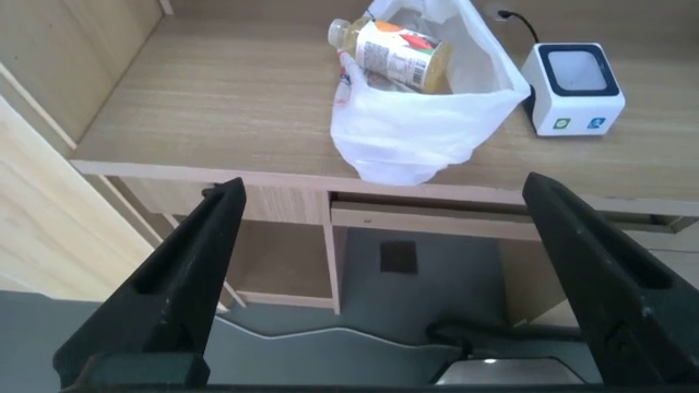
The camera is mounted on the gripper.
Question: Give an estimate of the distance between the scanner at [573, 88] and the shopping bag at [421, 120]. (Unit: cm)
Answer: Approximately 23.3 cm

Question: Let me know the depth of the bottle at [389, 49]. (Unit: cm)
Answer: Approximately 46.2 cm

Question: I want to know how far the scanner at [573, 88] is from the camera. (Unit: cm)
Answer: Approximately 42.2 cm

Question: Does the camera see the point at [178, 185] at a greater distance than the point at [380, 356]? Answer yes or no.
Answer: No

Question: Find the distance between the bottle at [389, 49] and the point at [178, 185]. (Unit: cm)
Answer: Approximately 32.5 cm

